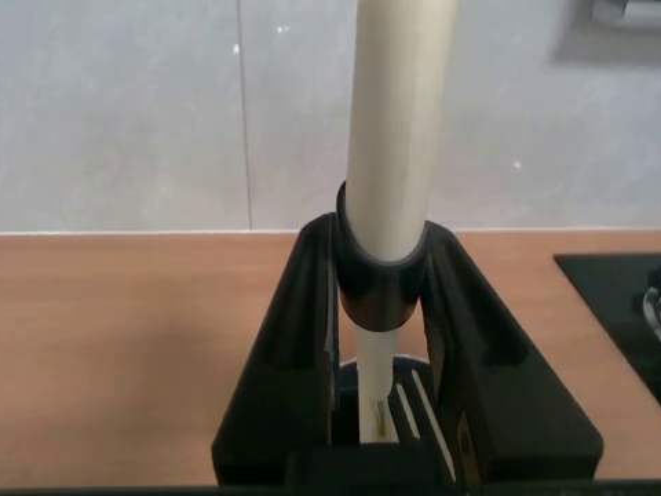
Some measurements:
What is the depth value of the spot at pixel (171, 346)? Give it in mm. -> 543 mm.
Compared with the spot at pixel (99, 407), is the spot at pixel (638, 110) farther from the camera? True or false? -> True.
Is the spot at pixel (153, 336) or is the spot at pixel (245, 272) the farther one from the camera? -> The spot at pixel (245, 272).
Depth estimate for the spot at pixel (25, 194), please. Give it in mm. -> 690 mm.
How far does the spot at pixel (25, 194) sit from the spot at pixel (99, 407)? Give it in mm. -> 401 mm.
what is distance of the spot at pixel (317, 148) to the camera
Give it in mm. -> 683 mm.
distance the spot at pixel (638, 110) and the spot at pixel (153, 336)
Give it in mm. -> 802 mm.
